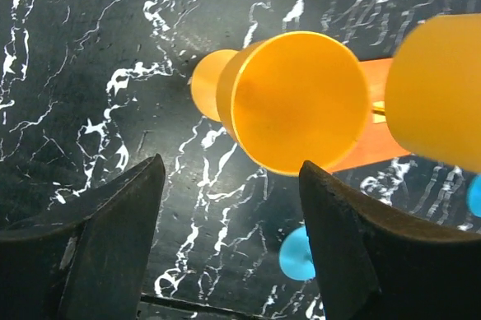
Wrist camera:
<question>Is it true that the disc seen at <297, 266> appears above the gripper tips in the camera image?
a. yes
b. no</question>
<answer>b. no</answer>
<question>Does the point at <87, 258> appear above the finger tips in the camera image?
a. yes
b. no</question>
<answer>b. no</answer>
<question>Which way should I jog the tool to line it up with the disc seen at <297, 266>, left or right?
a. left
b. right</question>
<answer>b. right</answer>
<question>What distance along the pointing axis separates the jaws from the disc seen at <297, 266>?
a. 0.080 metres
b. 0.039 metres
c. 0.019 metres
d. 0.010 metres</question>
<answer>b. 0.039 metres</answer>
